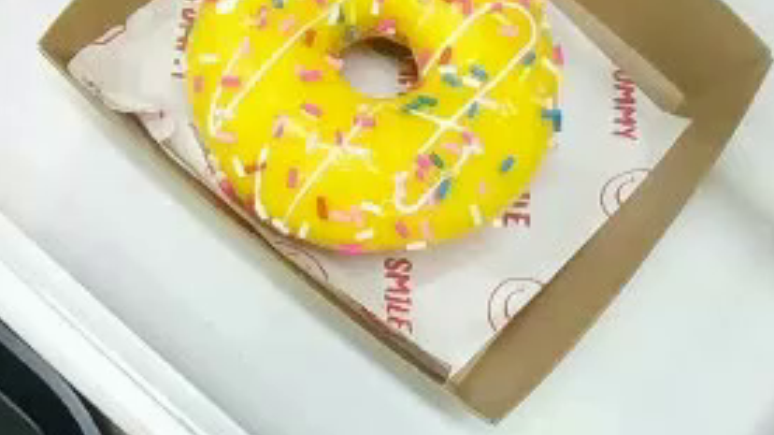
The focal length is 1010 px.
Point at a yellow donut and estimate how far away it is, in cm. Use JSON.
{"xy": [349, 169], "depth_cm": 22.3}
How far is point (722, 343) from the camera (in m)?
0.27
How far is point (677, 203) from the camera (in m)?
0.25
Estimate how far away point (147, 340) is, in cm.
24.2
